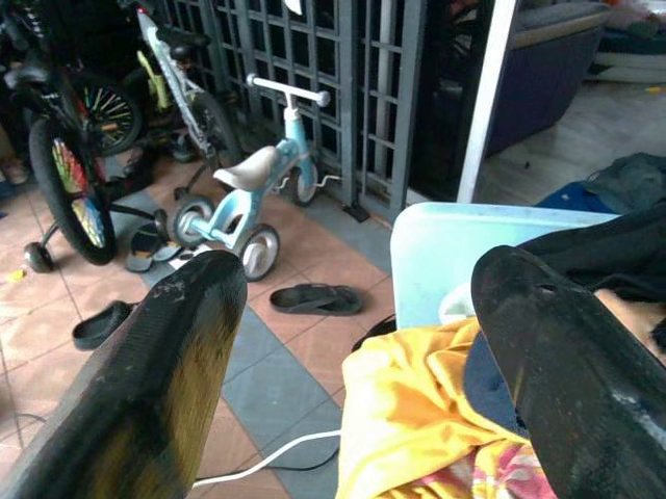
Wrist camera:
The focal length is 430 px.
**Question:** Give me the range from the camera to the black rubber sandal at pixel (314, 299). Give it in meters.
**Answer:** 1.074 meters or so.

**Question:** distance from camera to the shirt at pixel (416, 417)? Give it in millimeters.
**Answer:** Estimated at 245 millimeters.

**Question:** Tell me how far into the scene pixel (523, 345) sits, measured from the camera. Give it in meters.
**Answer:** Roughly 0.077 meters.

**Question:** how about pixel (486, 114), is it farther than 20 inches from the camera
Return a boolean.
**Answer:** true

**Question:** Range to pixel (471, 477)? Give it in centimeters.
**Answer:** Close to 21.8 centimeters.

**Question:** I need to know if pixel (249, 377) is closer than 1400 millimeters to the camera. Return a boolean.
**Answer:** true

